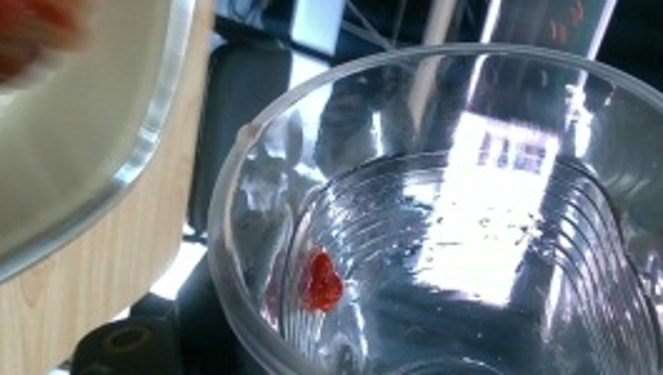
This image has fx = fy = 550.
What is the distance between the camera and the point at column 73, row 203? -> 12.9 centimeters
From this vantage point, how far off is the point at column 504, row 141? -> 12.8 centimeters
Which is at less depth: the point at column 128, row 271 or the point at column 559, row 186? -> the point at column 559, row 186
